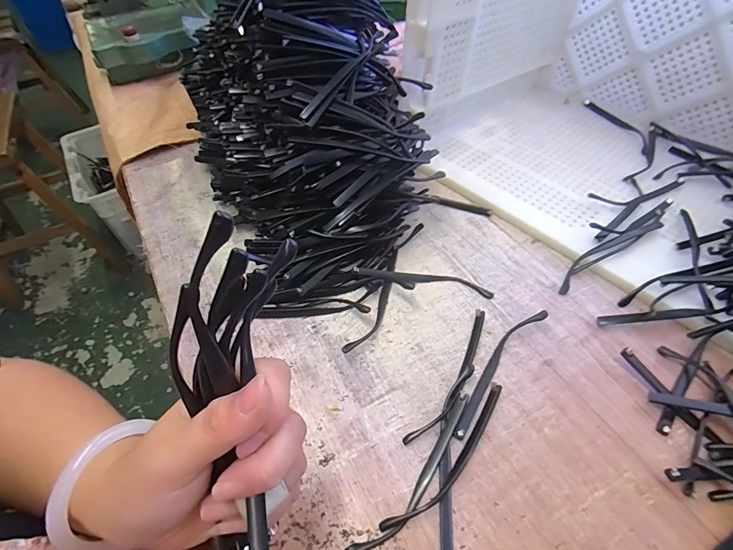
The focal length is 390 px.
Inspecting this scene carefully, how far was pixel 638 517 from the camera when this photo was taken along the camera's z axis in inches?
10.27

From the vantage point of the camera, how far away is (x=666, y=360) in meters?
0.33

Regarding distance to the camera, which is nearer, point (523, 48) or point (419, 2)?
point (419, 2)

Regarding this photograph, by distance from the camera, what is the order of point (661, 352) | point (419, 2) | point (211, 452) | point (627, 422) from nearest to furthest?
1. point (211, 452)
2. point (627, 422)
3. point (661, 352)
4. point (419, 2)

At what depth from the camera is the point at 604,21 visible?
0.52m

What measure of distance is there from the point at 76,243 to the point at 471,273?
1.67m

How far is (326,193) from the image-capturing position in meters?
0.37

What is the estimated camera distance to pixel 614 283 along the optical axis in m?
0.38

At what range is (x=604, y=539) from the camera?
253 millimetres

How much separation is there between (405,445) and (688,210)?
1.340ft

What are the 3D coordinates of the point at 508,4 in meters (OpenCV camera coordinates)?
(0.165, -0.315, 0.448)

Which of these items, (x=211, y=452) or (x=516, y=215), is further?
(x=516, y=215)

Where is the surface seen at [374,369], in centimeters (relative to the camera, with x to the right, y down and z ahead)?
(0.7, 8.2, 33.5)

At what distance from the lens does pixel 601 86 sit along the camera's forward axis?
0.56 metres

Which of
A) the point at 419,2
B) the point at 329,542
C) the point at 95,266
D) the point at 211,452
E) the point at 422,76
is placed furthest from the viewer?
the point at 95,266

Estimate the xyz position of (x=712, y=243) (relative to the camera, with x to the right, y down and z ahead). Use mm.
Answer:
(342, -31, 382)

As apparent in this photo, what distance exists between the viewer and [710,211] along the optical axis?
43.1 cm

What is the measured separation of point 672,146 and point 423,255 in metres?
0.38

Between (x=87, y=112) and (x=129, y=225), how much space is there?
1.27 metres

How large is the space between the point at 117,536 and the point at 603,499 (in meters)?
0.29

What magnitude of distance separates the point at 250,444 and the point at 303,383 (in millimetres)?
170

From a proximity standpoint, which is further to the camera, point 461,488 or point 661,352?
point 661,352

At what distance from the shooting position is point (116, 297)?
133.6 centimetres
